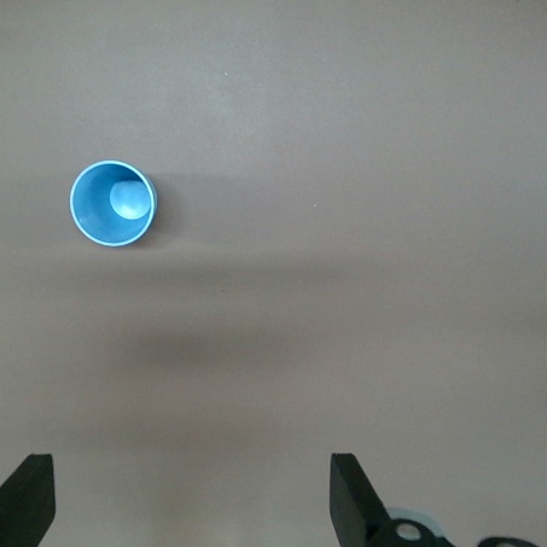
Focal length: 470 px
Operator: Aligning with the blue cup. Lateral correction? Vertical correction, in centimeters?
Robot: left by 11.5, up by 12.8
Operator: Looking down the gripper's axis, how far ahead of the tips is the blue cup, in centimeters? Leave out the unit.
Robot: 38.3
